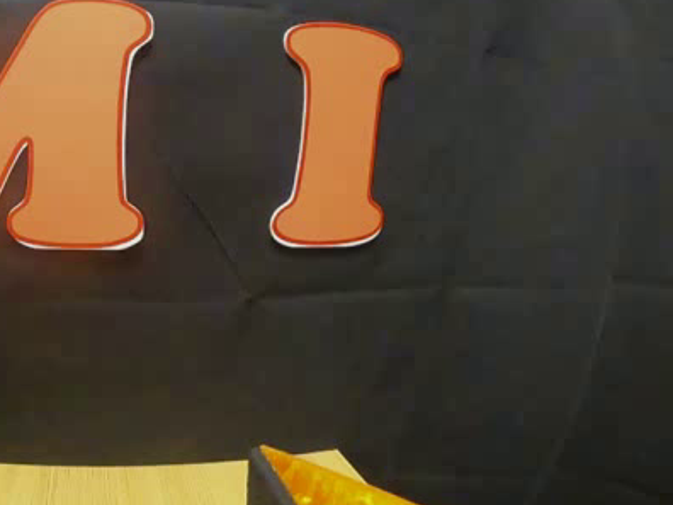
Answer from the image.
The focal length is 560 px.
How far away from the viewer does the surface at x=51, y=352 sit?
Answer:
553 millimeters.
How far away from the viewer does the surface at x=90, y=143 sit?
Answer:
497 millimeters.
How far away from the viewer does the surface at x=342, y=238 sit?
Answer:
653 millimeters.
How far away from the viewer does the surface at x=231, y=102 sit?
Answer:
550 millimeters.
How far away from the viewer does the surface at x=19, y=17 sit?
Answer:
430 millimeters.
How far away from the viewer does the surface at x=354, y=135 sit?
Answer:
618 millimeters.
